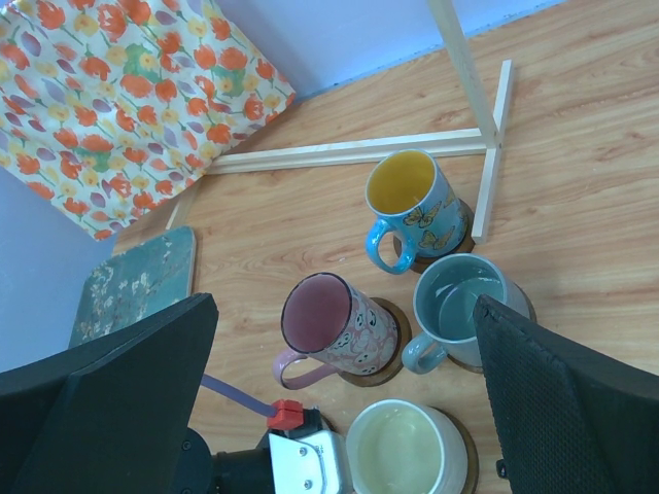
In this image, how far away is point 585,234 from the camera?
0.463 meters

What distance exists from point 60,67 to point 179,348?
2.240 feet

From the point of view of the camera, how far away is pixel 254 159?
31.42 inches

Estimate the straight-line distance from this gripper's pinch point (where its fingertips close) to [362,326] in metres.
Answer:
0.312

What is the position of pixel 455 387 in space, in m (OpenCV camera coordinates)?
(0.137, 0.152, 0.470)

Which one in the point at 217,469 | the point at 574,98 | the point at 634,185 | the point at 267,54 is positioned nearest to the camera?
the point at 217,469

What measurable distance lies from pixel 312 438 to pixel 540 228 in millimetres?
354

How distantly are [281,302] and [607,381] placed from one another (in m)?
0.599

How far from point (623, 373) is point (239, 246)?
2.341ft

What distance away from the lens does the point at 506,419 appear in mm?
112

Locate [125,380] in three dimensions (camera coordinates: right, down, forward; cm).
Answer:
(-4.3, 2.8, 9.6)

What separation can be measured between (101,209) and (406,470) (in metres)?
0.674

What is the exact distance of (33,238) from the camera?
88.8 centimetres

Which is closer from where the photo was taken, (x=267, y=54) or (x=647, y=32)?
(x=647, y=32)

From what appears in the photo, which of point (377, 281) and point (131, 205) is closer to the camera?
point (377, 281)

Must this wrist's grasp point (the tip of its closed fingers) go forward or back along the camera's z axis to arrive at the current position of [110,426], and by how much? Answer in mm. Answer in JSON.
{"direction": "back", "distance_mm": 58}

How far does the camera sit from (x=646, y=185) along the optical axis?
0.450 m

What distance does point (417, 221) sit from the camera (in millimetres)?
466

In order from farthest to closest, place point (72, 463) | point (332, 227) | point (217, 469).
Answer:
point (332, 227) > point (217, 469) > point (72, 463)

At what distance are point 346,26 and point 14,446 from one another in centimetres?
76.5

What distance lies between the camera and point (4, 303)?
0.824 metres

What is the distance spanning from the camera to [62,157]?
73.2 cm

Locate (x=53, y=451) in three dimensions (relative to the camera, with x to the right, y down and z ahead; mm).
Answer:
(-45, 33, 75)

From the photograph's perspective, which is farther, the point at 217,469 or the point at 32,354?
the point at 32,354

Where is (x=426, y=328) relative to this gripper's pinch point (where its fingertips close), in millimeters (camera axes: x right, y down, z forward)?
(90, 59, 268)

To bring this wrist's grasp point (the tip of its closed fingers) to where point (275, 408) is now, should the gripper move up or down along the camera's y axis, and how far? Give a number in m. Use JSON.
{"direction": "down", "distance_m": 0.093}

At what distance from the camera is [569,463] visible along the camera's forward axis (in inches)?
3.06
